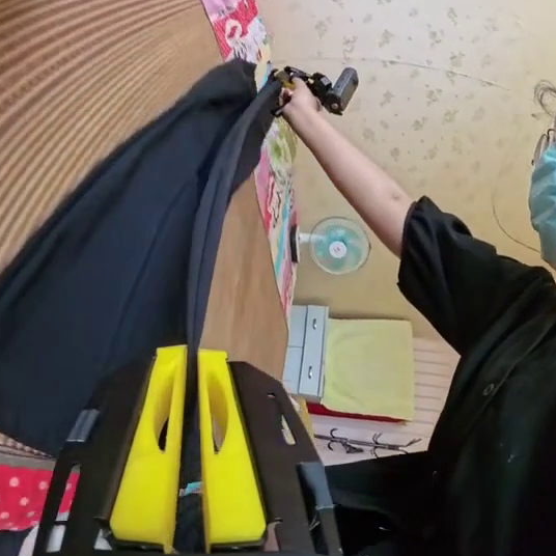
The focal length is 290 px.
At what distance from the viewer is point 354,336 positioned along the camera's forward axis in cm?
321.5

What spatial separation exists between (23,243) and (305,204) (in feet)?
7.091

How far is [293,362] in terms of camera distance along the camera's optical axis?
2.884 m

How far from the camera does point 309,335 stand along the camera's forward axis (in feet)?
10.081

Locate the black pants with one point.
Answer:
[109, 263]

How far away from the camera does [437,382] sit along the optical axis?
3.280 m

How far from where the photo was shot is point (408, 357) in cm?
310.8

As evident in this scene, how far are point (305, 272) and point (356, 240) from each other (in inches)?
37.18

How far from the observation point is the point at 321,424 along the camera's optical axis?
285.3 cm

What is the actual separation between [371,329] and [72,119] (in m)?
3.354

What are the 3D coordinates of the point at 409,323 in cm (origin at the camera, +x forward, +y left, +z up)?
(333.0, -155.5, -44.7)

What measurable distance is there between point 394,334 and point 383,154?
208.4cm

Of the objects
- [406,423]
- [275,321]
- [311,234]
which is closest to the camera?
[275,321]

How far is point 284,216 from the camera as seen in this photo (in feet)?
5.918

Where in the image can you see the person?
(555, 429)

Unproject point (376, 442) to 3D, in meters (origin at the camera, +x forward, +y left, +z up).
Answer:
(2.723, -1.126, -1.621)

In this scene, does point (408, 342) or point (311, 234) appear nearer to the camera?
point (311, 234)

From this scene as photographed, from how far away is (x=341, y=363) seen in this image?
3.057m

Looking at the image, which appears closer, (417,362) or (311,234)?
(311,234)
